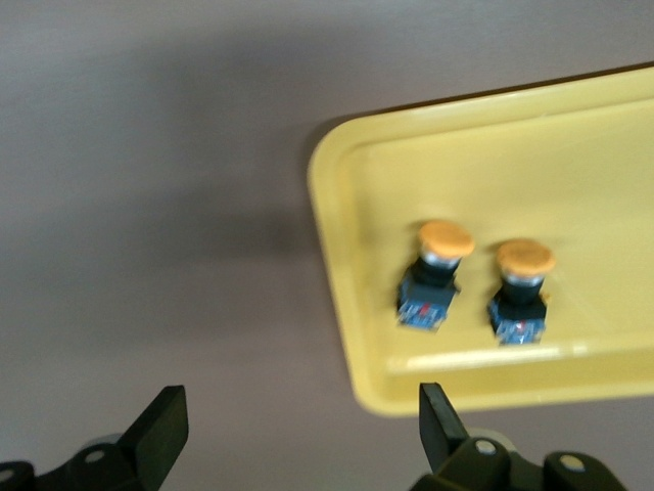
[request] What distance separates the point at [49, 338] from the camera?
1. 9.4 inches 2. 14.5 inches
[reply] 2
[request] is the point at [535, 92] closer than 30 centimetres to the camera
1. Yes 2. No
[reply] 1
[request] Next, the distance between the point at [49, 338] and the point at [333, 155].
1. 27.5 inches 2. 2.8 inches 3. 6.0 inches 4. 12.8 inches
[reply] 4
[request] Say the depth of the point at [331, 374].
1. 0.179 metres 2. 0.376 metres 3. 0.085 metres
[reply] 2
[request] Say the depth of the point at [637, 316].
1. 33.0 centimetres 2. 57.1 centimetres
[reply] 1
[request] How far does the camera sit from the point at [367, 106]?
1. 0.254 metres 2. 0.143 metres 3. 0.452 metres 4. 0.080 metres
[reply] 1
